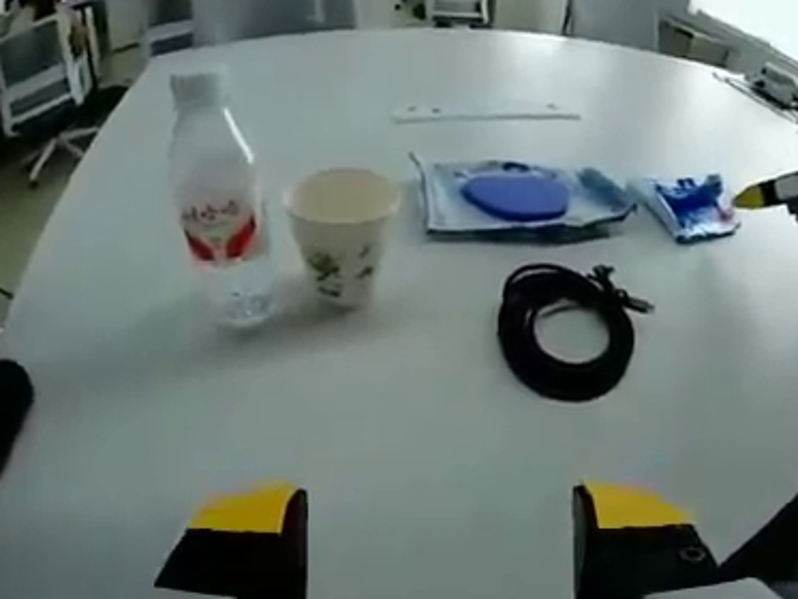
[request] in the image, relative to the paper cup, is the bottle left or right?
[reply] Left.
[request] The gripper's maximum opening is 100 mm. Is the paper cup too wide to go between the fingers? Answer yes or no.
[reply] No.
